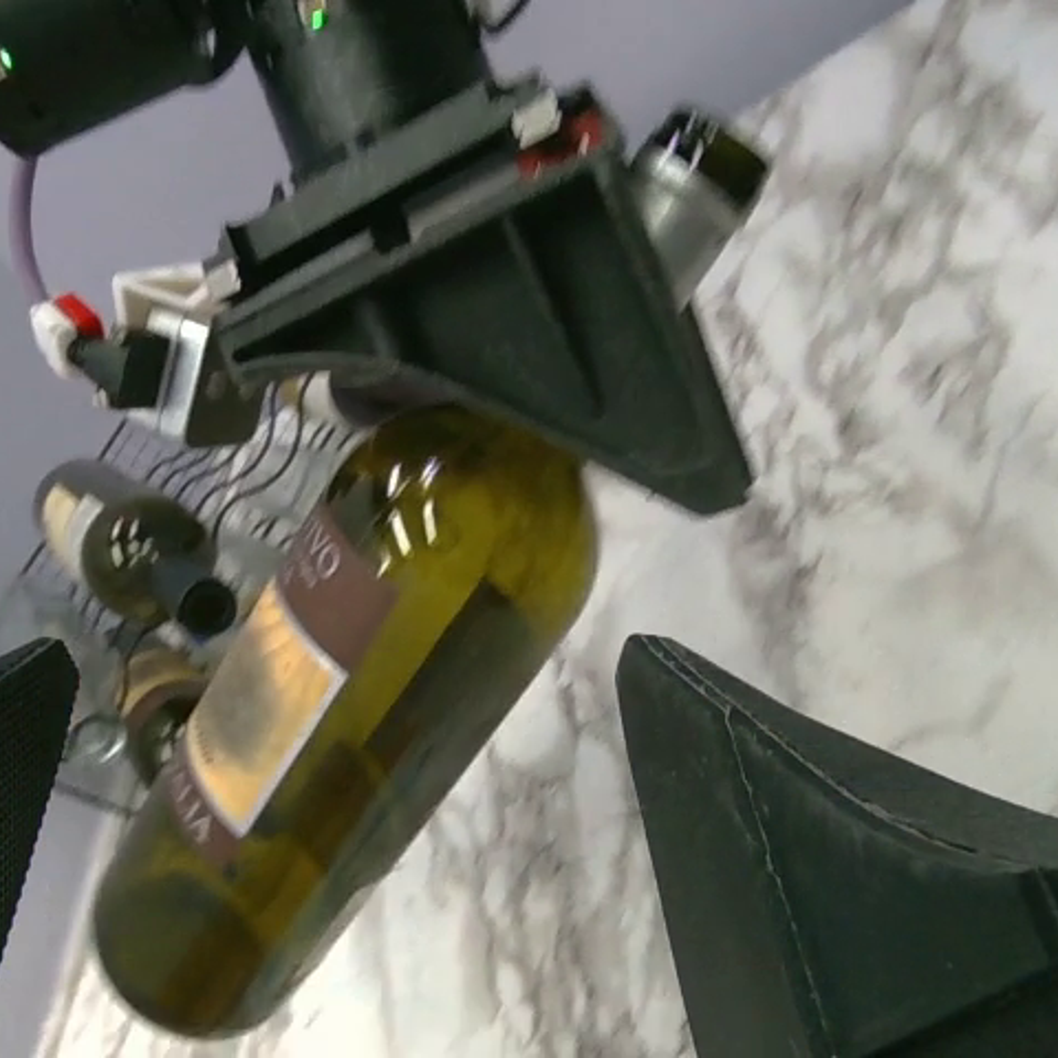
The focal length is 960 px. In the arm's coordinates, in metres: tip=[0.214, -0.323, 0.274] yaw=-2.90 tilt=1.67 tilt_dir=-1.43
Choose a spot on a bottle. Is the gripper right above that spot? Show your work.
Bottle: at (373, 706)
Spot straight below the gripper: below the image
Gap right in the image ≈ -0.049 m
Gap up in the image ≈ 0.050 m
Image right, in the arm's axes = (cos(yaw), sin(yaw)) = (cos(-2.90), sin(-2.90)) = (-0.971, -0.239)
Image up, in the arm's axes = (-sin(yaw), cos(yaw)) = (0.239, -0.971)
Move = gap right · image right + gap up · image up = -0.049 · (-0.971, -0.239) + 0.050 · (0.239, -0.971) = (0.060, -0.037) m
Target = tip + move = (0.214, -0.323) + (0.060, -0.037) = (0.274, -0.360) m
Length of the move = √(0.060² + (-0.037)²) = 0.070 m
Lined up (within 0.02 m)? 0.070 ≥ 0.02, so no
